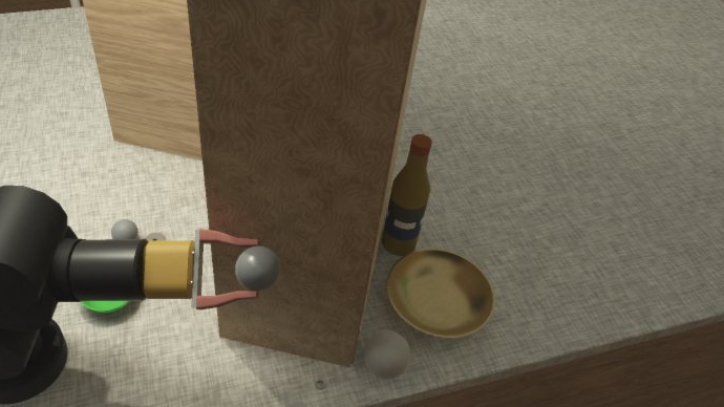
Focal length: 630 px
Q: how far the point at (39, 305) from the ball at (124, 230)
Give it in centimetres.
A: 32.1
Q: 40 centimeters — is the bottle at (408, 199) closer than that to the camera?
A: no
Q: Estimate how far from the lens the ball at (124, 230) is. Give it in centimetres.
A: 99.9
